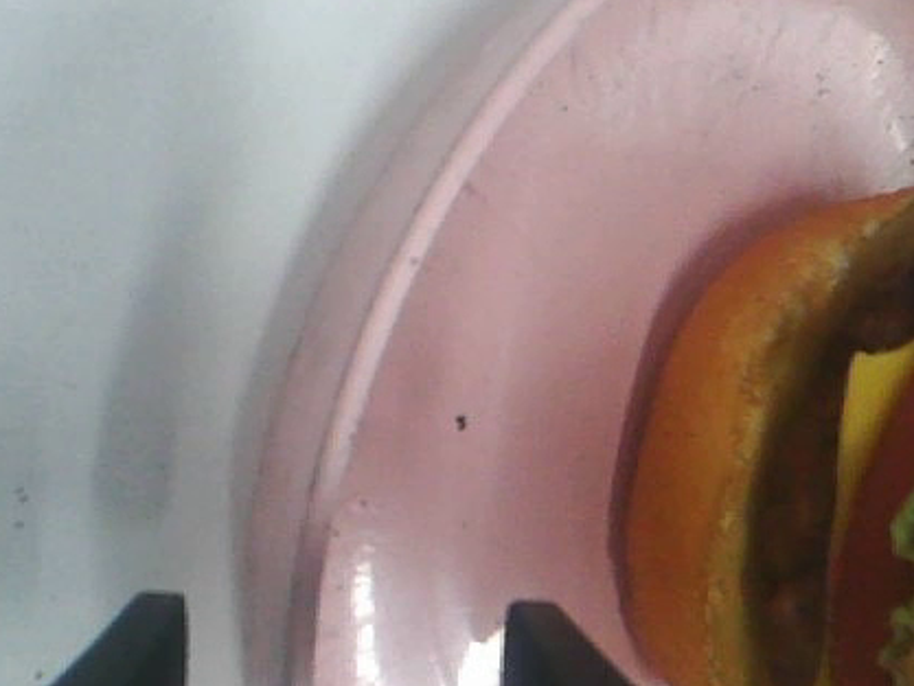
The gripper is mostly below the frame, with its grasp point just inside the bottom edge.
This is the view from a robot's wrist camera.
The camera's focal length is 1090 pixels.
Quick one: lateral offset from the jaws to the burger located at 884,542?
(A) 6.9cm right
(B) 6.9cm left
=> A
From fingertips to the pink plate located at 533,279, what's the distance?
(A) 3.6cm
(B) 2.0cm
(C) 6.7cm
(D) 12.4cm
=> C
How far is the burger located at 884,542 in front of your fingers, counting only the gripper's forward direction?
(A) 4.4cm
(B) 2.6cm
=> B
